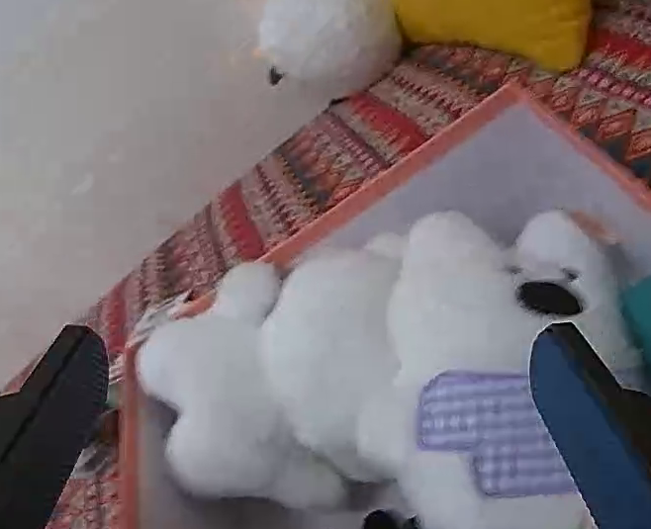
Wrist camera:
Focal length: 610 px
how much farther the spot at pixel (157, 305) is than the spot at pixel (280, 504) - 366 millimeters
deeper of the spot at pixel (312, 56) and the big white plush seen at (411, 349) - the spot at pixel (312, 56)
depth to the spot at pixel (137, 117) - 893 millimeters
the spot at pixel (63, 154) depth - 886 millimeters
point-to-point distance the spot at pixel (360, 56)–the big white plush seen at (411, 349) - 605 millimeters
the spot at pixel (360, 56) vs the spot at pixel (592, 110) nearer - the spot at pixel (592, 110)
the spot at pixel (63, 154) distance from the spot at pixel (137, 117) - 134 millimeters
